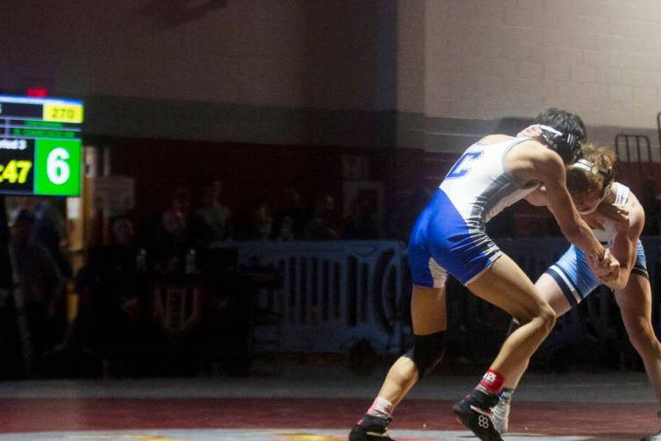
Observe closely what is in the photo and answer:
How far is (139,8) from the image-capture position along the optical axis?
21290 millimetres

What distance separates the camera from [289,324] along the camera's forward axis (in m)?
16.6

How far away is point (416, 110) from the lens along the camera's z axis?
22.0 metres

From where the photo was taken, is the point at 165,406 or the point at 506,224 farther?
the point at 506,224

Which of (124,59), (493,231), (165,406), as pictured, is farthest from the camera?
(124,59)

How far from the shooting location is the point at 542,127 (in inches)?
297

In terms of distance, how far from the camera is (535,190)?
7.70 metres

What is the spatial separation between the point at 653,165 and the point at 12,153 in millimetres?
12603

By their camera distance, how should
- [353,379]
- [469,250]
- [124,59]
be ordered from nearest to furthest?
[469,250]
[353,379]
[124,59]

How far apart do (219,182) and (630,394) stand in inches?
380

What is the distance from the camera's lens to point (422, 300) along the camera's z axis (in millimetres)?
7620

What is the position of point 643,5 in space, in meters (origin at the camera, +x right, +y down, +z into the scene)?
(4.89, -3.35, 24.38)

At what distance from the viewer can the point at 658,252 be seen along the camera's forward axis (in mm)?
16182

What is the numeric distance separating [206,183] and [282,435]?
11.3 metres

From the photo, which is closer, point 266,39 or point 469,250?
point 469,250

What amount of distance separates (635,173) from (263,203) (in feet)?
23.4

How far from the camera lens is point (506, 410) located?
8181mm

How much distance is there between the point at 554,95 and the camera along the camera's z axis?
23435 millimetres

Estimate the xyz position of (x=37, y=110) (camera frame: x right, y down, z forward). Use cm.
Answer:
(-278, -104, 1486)

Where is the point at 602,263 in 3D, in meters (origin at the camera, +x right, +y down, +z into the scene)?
(1.32, 0.21, 7.54)

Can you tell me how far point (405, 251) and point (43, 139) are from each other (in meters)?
3.79

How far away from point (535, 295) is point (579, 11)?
16988mm

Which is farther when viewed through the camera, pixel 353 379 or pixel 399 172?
pixel 399 172
